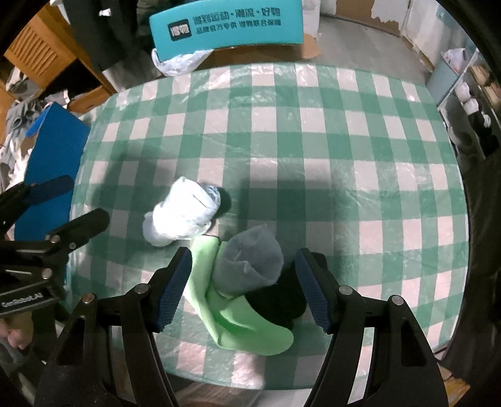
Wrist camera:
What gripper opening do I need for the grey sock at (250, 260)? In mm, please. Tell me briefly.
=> About 61 mm across.
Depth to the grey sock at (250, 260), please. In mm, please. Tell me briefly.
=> It's about 139 mm away.
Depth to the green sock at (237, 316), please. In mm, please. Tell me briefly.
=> It's roughly 128 mm from the lens.
